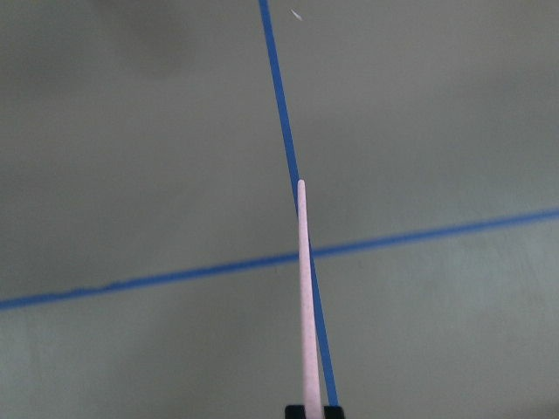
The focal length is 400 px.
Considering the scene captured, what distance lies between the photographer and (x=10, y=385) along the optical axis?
1.432ft

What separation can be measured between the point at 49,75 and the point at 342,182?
1.177ft

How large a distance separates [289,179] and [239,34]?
181mm

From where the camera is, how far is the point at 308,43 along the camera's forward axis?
18.81 inches

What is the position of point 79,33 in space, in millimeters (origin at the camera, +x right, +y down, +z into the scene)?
(-234, -203, 467)

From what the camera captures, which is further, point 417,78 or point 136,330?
point 417,78

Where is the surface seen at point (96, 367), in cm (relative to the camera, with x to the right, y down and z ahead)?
(-20.1, 17.4, 44.1)

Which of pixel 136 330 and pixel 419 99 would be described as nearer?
pixel 136 330

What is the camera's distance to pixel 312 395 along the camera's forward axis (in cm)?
14.1

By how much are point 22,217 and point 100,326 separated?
150 millimetres

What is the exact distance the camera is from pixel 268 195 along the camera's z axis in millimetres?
462

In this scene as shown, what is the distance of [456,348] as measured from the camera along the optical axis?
0.459 m

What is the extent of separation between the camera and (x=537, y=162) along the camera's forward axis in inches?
18.72

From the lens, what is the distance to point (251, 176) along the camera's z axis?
0.463m

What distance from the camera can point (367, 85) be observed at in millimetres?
476

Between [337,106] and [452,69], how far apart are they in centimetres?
14.5

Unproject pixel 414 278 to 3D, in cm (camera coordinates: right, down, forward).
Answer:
(15.3, 8.1, 46.2)

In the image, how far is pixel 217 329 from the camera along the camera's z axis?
17.74 inches

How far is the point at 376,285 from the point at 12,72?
483 millimetres

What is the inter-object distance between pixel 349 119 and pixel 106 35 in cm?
30.0
